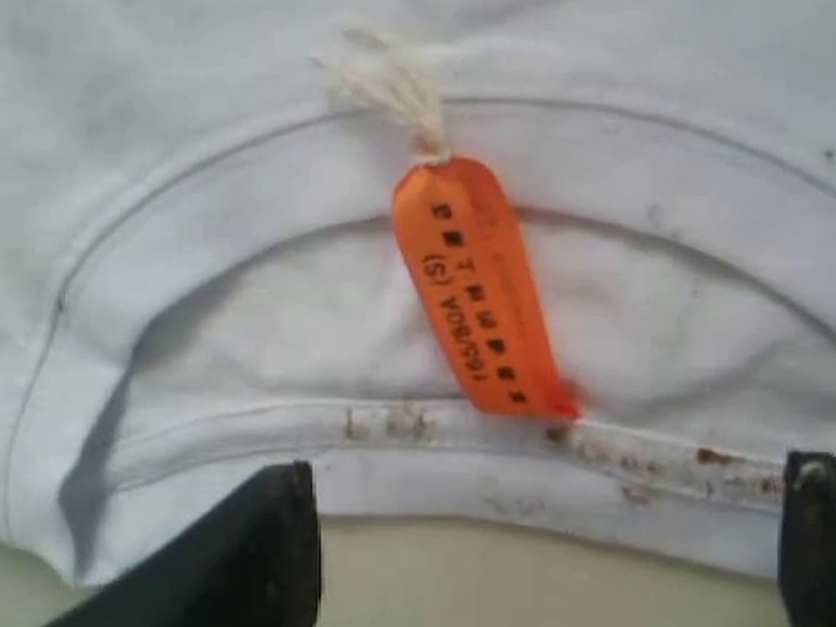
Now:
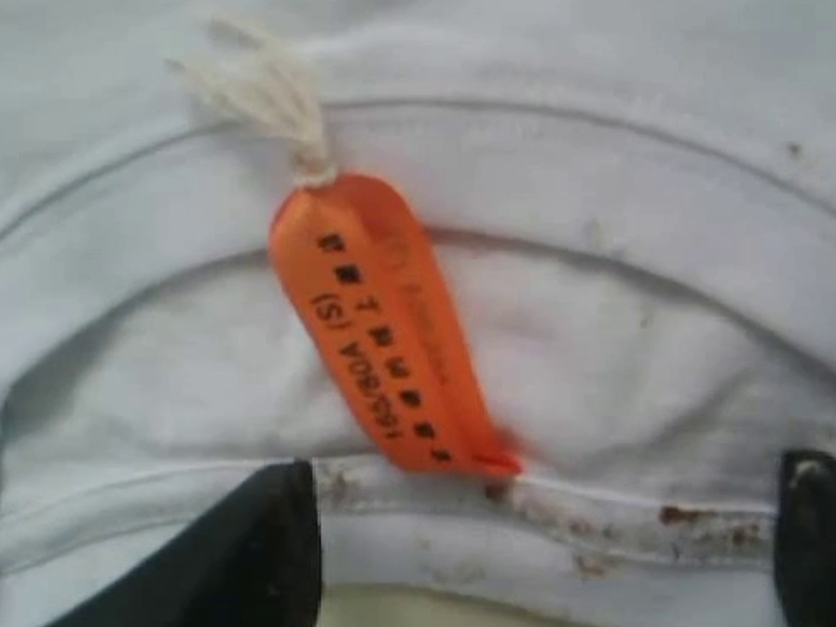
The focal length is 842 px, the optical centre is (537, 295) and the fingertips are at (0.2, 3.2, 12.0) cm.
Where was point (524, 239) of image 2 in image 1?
[597, 219]
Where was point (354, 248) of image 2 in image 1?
[459, 217]
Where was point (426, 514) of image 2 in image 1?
[493, 453]
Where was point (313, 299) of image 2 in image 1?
[423, 258]
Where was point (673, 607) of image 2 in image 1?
[705, 535]
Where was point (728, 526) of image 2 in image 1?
[757, 474]
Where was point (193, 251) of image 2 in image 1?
[313, 217]
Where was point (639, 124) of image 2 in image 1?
[700, 128]
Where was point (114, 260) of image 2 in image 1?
[247, 221]
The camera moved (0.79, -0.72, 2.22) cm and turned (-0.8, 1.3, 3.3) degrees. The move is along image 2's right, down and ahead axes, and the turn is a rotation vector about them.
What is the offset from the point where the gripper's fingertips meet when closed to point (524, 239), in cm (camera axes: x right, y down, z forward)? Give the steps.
In image 1: (597, 219)
Lens distortion: small
Without the rotation = (597, 219) rotated by (0.8, -1.3, -3.3) degrees = (573, 204)
Parallax in x = 573 - 524 = 49 px
Pixels from centre = 573 - 537 = 36 px
Depth = (focal length · move right - pixels from centre · move ahead) / parallax = (842 · 0.79 - 36 · 2.22) / 49 = (665.18 - 79.92) / 49 = 585.26 / 49 = 11.9 cm
Right of the camera = (x - centre x) · depth / focal length = (524 - 537) · 11.9 / 842 = -0.2 cm
Down from the camera = (y - centre y) · depth / focal length = (239 - 295) · 11.9 / 842 = -0.8 cm
Offset = (right, down, depth) - fingertips = (-0.2, -0.8, 11.9) - (0.2, 3.2, 12.0) = (-0.4, -4.0, -0.1) cm
If I closed now, would that point be between the fingertips? no
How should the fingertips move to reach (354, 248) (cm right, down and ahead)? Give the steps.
In image 1: (459, 217)
Lens distortion: small
Without the rotation = (459, 217) rotated by (0.8, -1.3, -3.3) degrees = (435, 210)
Parallax in x = 435 - 354 = 81 px
Pixels from centre = 435 - 537 = -102 px
Depth = (focal length · move right - pixels from centre · move ahead) / parallax = (842 · 0.79 - (-102) · 2.22) / 81 = (665.18 - (-226.44)) / 81 = 891.62 / 81 = 11.0 cm
Right of the camera = (x - centre x) · depth / focal length = (354 - 537) · 11.0 / 842 = -2.4 cm
Down from the camera = (y - centre y) · depth / focal length = (248 - 295) · 11.0 / 842 = -0.6 cm
Offset = (right, down, depth) - fingertips = (-2.4, -0.6, 11.0) - (0.2, 3.2, 12.0) = (-2.6, -3.8, -1.0) cm
If I closed now, would that point be between the fingertips? no
